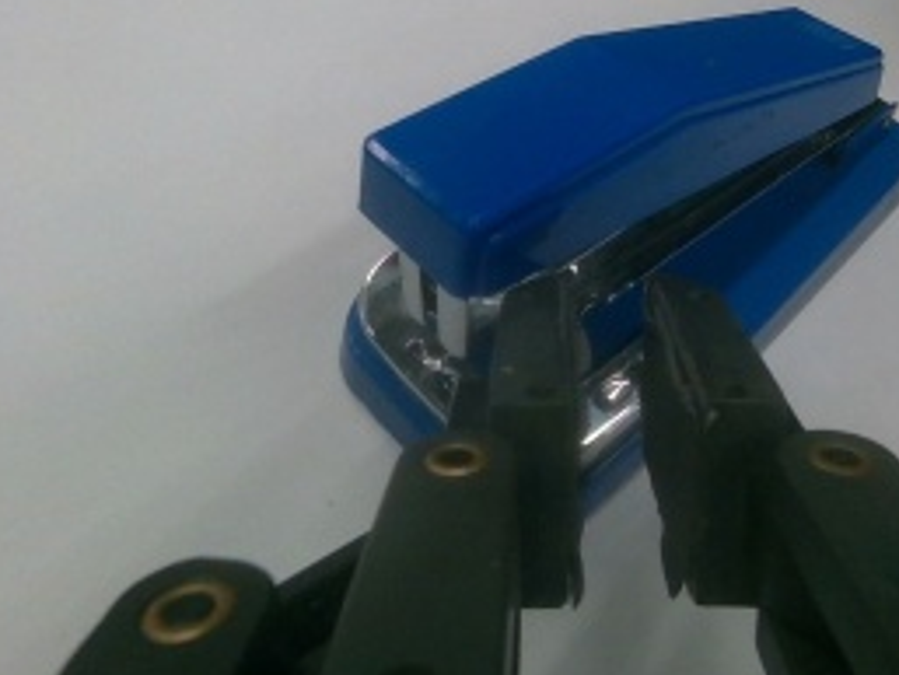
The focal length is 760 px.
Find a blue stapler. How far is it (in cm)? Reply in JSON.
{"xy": [687, 148], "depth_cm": 11.3}
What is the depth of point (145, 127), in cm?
18.1
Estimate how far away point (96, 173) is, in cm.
17.0
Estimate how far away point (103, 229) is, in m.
0.160
